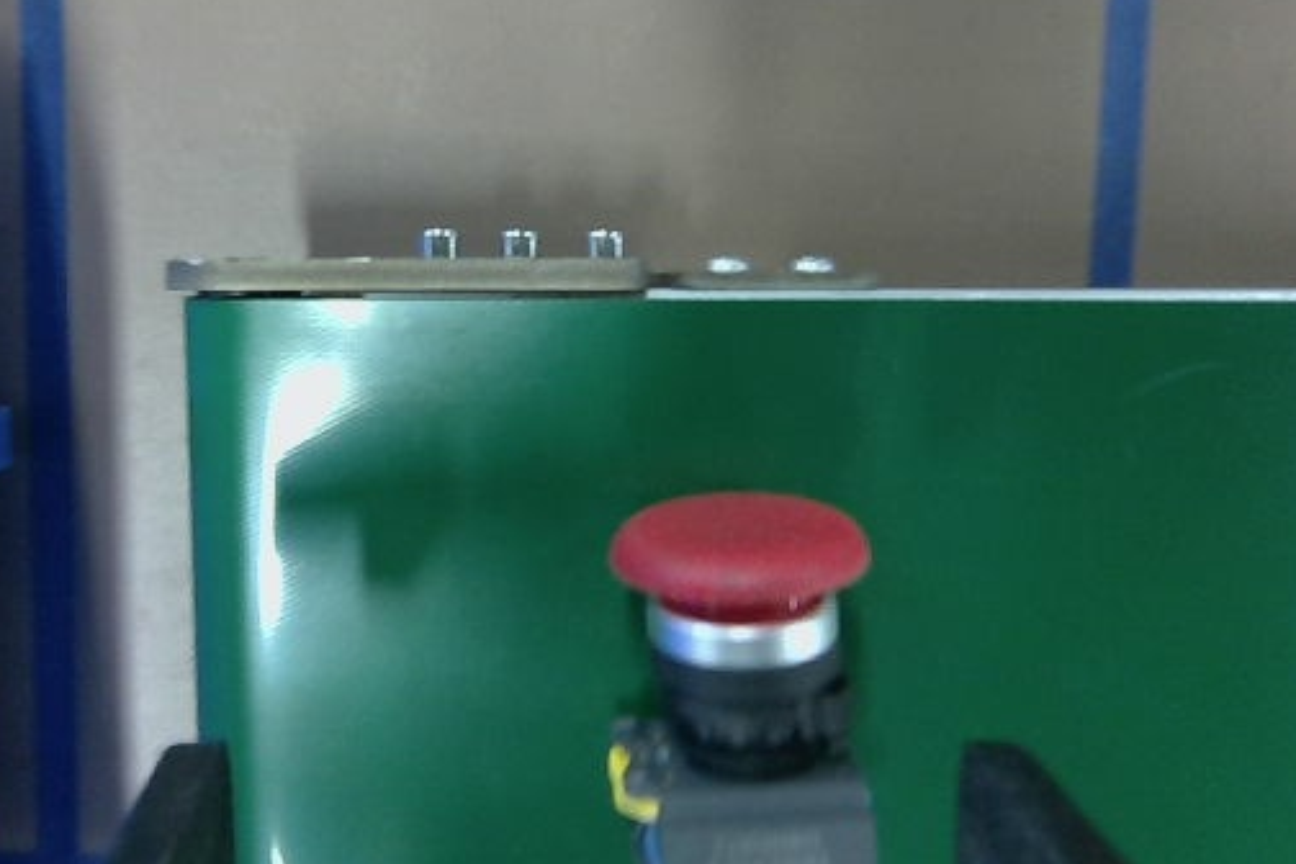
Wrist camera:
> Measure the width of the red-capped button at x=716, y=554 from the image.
0.9 in
